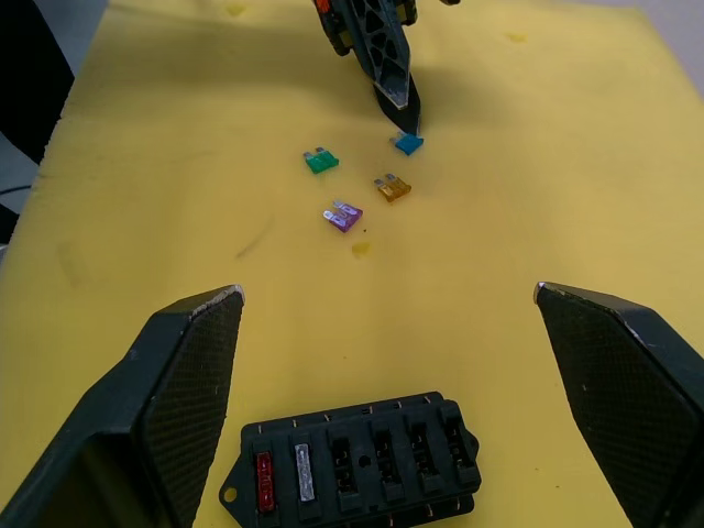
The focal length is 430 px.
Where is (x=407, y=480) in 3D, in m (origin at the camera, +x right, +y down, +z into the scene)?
(0.022, 0.086, 0.171)

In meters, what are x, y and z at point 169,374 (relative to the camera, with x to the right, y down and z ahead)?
(-0.027, 0.016, 0.063)

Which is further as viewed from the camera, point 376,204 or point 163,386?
point 376,204

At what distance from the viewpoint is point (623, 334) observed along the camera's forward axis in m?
0.071

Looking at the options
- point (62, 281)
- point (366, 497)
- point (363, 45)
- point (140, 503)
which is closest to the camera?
point (140, 503)

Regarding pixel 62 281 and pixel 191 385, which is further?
pixel 62 281

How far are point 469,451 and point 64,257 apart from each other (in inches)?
8.84

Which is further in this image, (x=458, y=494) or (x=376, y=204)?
(x=376, y=204)

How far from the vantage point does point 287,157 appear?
28.7 cm

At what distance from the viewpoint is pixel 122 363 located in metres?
0.064

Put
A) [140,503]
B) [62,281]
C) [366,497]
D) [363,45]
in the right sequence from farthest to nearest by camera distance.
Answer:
1. [363,45]
2. [62,281]
3. [366,497]
4. [140,503]

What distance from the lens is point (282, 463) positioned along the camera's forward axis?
0.170 metres

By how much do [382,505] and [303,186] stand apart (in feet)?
0.609

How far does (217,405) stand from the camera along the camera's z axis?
0.084 meters

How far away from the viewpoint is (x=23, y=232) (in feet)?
0.776

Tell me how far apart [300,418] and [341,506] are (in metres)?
0.042

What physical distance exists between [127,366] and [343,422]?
13.2 centimetres

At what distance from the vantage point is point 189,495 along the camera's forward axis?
0.070 metres

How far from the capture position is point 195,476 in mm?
73

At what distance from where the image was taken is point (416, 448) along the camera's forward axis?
18.3 centimetres

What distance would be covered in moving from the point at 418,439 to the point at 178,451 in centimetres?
13.8

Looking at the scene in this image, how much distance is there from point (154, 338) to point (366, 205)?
0.217m

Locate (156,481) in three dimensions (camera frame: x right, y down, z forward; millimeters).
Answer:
(-27, 30, 60)
